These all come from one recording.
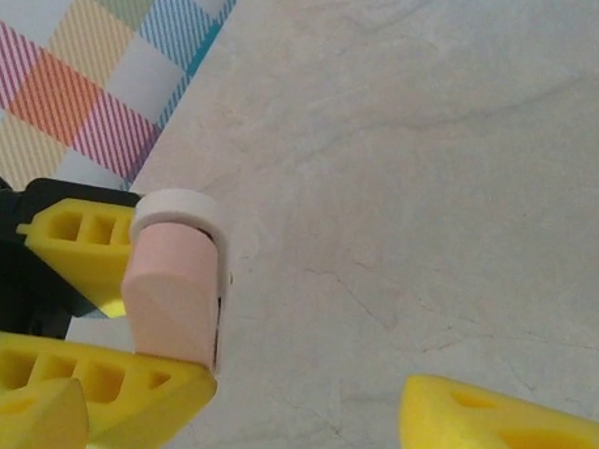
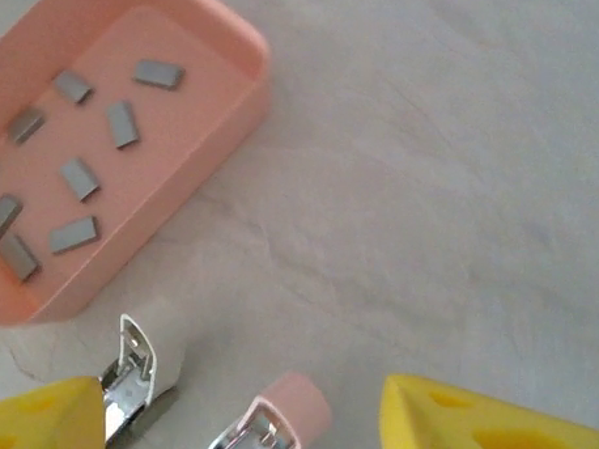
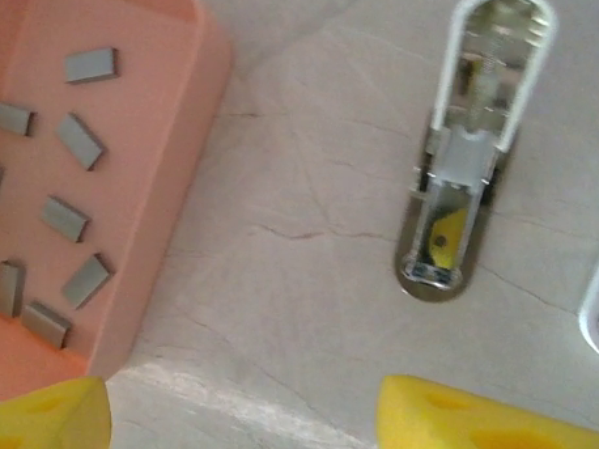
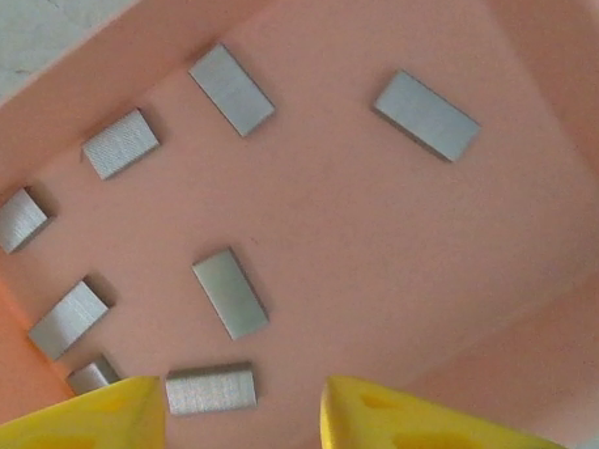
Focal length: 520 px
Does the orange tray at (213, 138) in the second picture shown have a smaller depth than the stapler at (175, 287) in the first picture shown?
Nope.
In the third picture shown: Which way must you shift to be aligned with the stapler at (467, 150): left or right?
Right.
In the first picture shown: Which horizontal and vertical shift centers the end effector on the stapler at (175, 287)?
1.5 centimeters left / 0.2 centimeters up.
